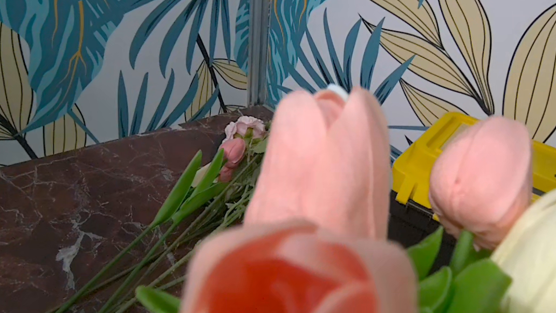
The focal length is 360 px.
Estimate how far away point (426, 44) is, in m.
0.578
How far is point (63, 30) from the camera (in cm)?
57.5
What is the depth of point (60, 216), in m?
0.481
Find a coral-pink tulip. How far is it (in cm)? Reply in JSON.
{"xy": [319, 136], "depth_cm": 7.8}
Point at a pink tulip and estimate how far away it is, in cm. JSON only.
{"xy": [481, 179], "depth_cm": 11.2}
